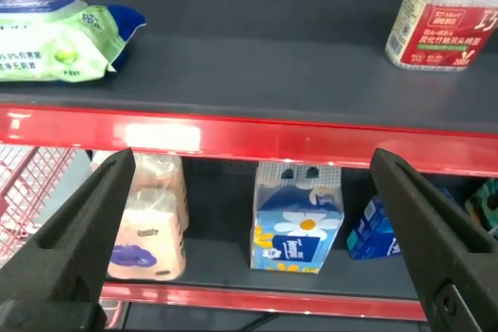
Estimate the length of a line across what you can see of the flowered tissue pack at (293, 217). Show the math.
Actual size ≈ 13.2 cm
Endpoints: (255, 215), (341, 220)
Size in the image = √((341 − 255)² + (220 − 215)²) = 86 px
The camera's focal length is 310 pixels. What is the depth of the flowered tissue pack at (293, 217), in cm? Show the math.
Distance from the camera = focal length × actual size ÷ size in the image = 310 × 13.2 ÷ 86 = 47.6 cm
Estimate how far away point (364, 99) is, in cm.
29.6
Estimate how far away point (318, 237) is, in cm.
50.7
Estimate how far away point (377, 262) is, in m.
0.625
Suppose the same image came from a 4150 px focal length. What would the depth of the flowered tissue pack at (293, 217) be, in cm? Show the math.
Distance from the camera = focal length × actual size ÷ size in the image = 4150 × 13.2 ÷ 86 = 637.0 cm
